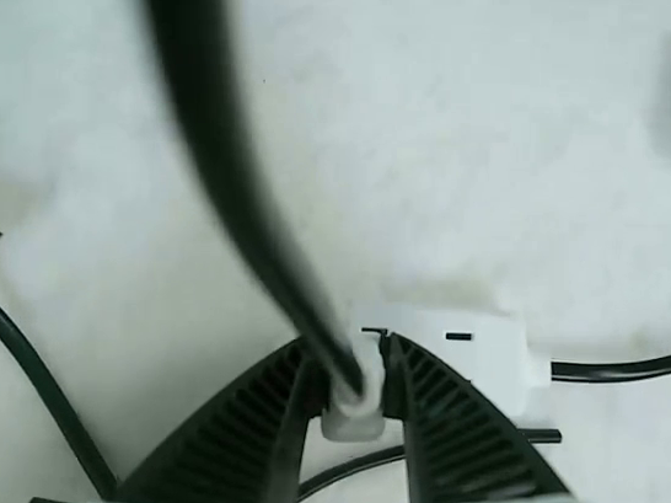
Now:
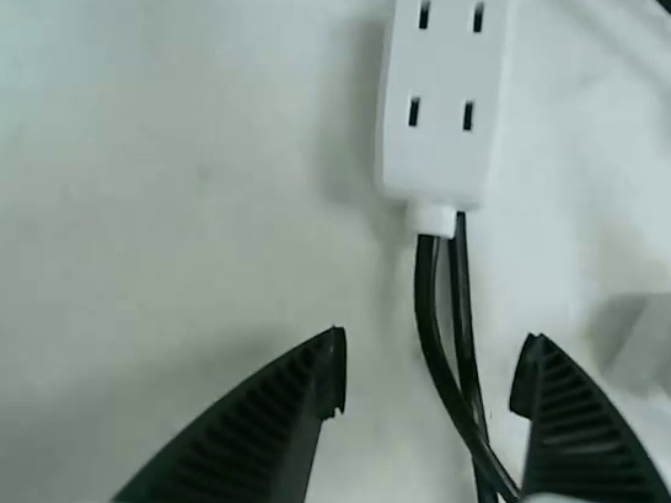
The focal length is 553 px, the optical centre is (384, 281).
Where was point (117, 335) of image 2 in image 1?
[494, 232]
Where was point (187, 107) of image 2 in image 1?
[553, 78]
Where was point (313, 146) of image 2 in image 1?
[650, 114]
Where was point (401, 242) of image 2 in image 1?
out of view
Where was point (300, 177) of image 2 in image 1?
[639, 135]
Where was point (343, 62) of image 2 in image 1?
out of view
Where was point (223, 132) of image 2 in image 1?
[579, 97]
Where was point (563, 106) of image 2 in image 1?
out of view
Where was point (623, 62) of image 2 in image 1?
out of view
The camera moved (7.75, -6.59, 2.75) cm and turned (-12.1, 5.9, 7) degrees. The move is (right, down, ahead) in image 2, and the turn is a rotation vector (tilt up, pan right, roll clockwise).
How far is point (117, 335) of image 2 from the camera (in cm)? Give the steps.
Match in image 1: (494, 232)
Lens distortion: small
With the camera's turn undone = (494, 232) rotated by (12.1, -5.9, -7) degrees = (425, 102)
Parallax in x = 425 - 117 = 308 px
Pixels from centre = 425 - 384 = 41 px
Depth = (focal length * move right - pixels from centre * move ahead) / parallax = (553 * 7.75 - 41 * 2.75) / 308 = (4285.75 - 112.75) / 308 = 4173 / 308 = 13.5 cm
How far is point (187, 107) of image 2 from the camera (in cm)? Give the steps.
Match in image 1: (553, 78)
Lens distortion: small
With the camera's turn undone = (553, 78) rotated by (12.1, -5.9, -7) degrees = (472, -79)
Parallax in x = 472 - 187 = 285 px
Pixels from centre = 472 - 384 = 88 px
Depth = (focal length * move right - pixels from centre * move ahead) / parallax = (553 * 7.75 - 88 * 2.75) / 285 = (4285.75 - 242) / 285 = 4043.75 / 285 = 14.2 cm
